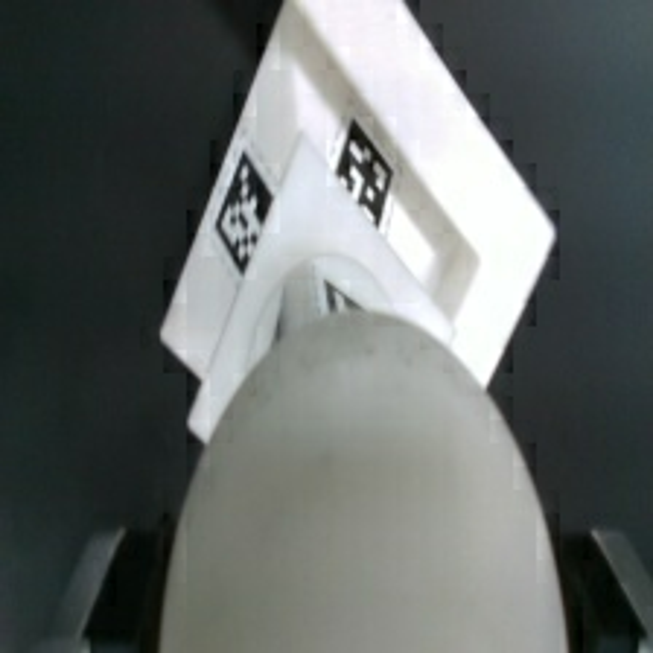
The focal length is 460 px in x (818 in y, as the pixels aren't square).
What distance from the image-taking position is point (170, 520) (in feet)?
0.67

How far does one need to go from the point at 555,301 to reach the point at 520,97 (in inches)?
2.13

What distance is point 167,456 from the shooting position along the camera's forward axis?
199 millimetres

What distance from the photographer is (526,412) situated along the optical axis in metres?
0.21

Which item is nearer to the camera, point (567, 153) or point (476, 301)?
point (476, 301)

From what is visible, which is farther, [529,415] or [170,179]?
[529,415]

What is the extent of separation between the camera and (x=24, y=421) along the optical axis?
190mm

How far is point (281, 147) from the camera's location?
165 mm

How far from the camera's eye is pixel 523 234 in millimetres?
167

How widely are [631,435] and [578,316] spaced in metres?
0.05

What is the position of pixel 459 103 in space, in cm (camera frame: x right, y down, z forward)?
(4.3, -4.1, 15.6)

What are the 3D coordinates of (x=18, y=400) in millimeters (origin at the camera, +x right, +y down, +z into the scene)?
(-127, 18, 188)

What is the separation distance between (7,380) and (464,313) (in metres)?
0.18

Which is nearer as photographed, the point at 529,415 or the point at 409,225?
the point at 409,225

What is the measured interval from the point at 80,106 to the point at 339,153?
3.82 inches

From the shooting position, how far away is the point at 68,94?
0.560ft

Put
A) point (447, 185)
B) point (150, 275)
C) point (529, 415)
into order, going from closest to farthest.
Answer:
point (447, 185) → point (150, 275) → point (529, 415)

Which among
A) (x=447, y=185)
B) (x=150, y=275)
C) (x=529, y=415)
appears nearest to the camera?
(x=447, y=185)

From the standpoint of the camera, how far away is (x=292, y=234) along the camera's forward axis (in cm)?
12.5

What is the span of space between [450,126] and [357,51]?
0.115 feet

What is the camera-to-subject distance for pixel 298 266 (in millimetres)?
125

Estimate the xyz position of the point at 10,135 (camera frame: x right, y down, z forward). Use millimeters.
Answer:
(-119, -39, 171)
